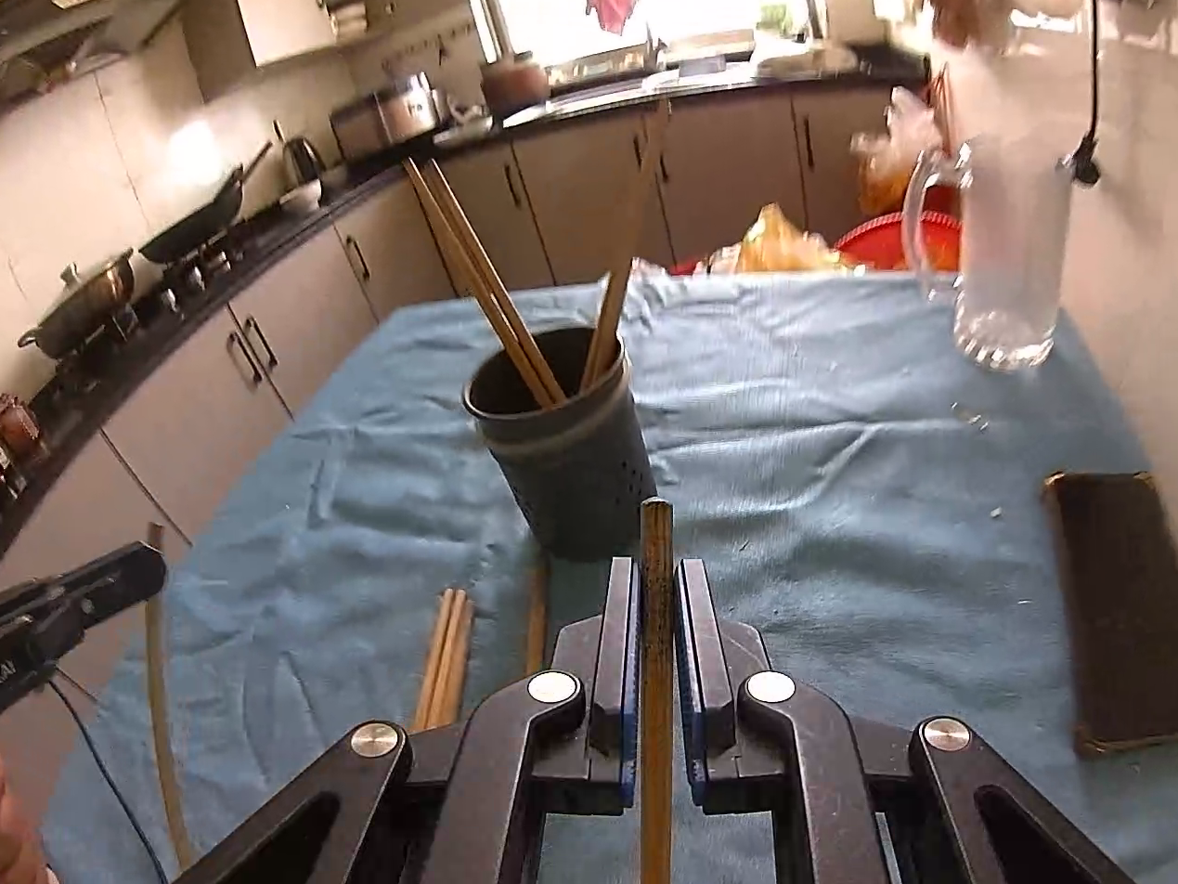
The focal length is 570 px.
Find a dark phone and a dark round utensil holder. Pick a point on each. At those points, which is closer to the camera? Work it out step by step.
Dark phone: pixel (1108, 564), depth ≈ 21.3 cm
Dark round utensil holder: pixel (576, 467), depth ≈ 26.3 cm
Comparison: 21.3 < 26.3
Answer: dark phone
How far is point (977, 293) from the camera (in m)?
0.35
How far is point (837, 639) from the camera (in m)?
0.24
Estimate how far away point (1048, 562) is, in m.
0.23
